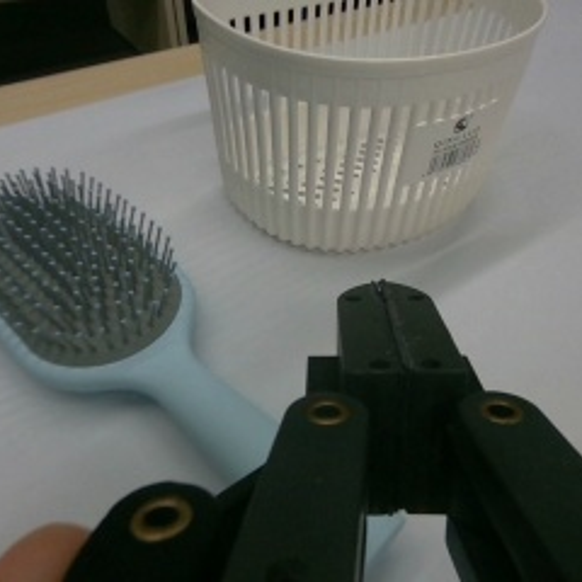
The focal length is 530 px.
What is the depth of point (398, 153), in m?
0.220
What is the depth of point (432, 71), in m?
0.195
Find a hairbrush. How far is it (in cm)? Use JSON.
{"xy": [71, 292], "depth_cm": 20.7}
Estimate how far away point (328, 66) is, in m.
0.189
